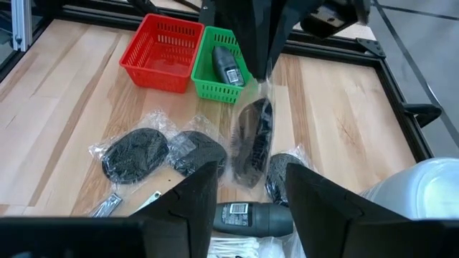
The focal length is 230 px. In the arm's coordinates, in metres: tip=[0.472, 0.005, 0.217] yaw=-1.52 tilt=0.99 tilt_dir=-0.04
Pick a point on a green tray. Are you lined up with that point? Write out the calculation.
Green tray: pixel (212, 89)
Going straight down, the gripper lands at: (212, 248)
Offset right in the picture ≈ -0.015 m
Offset up in the picture ≈ 0.233 m
Picture right, in the arm's axes = (cos(yaw), sin(yaw)) = (cos(-1.52), sin(-1.52)) = (0.051, -0.999)
Picture up, in the arm's axes = (-sin(yaw), cos(yaw)) = (0.999, 0.051)
Move = offset right · picture right + offset up · picture up = -0.015 · (0.051, -0.999) + 0.233 · (0.999, 0.051) = (0.232, 0.027) m
Target = tip + move = (0.472, 0.005) + (0.232, 0.027) = (0.704, 0.032) m
Length of the move = √(0.232² + 0.027²) = 0.234 m
Lined up (within 0.02 m)? 0.234 ≥ 0.02, so no
